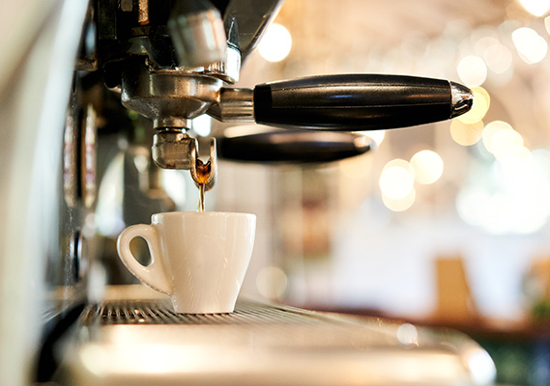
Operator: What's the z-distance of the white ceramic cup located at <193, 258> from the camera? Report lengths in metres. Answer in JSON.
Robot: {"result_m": 0.622}
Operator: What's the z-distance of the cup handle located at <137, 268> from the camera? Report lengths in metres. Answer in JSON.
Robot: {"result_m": 0.637}
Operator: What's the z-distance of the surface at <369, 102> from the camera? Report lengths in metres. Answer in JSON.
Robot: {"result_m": 0.644}
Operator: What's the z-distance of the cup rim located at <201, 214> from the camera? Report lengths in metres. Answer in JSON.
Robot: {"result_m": 0.617}
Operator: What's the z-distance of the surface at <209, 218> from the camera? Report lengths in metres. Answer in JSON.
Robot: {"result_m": 0.617}
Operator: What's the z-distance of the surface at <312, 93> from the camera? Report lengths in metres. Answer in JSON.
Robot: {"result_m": 0.642}
